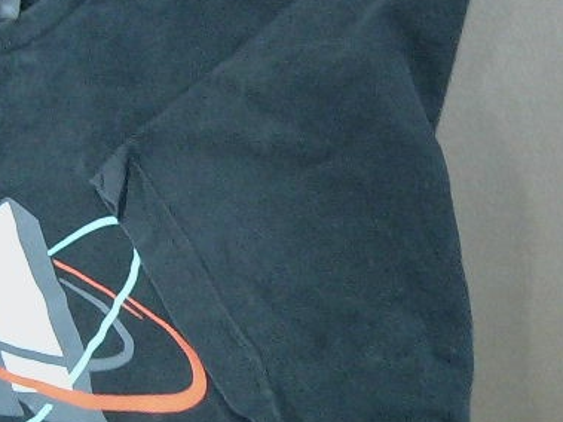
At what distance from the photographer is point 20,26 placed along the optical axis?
1.125ft

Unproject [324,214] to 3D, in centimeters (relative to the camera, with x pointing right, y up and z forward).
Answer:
(1.8, -0.2, 30.1)

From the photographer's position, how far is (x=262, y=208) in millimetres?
307

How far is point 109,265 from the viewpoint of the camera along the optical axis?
1.083 feet

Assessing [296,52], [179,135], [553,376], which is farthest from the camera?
[179,135]

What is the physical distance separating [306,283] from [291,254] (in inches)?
0.56

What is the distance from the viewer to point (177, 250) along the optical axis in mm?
318

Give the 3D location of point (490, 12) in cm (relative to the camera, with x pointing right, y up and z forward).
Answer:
(8.4, 8.0, 29.0)

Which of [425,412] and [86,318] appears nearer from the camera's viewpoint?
[425,412]

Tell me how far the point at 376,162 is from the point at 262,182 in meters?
0.05

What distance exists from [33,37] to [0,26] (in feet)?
0.06

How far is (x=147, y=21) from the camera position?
0.33 metres

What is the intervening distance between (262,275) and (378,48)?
0.349 feet

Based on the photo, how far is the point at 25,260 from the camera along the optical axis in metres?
0.34

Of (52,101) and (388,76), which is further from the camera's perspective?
(52,101)

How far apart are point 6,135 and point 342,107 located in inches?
7.01

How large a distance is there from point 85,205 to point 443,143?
0.17 meters

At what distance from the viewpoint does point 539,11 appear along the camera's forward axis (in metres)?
0.28

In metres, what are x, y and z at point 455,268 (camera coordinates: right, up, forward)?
(0.070, -0.023, 0.284)

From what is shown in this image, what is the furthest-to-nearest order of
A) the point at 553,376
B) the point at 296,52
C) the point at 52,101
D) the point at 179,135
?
1. the point at 52,101
2. the point at 179,135
3. the point at 296,52
4. the point at 553,376

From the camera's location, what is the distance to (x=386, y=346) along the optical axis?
28.2cm

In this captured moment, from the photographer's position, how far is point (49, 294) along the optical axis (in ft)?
1.11

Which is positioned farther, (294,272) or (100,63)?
(100,63)
